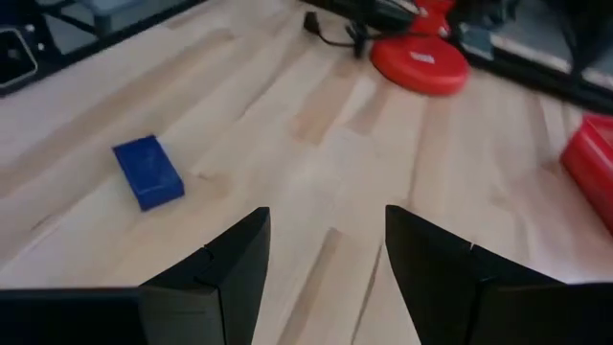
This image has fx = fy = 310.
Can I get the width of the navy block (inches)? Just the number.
1.3

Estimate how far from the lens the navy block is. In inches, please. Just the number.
9.5

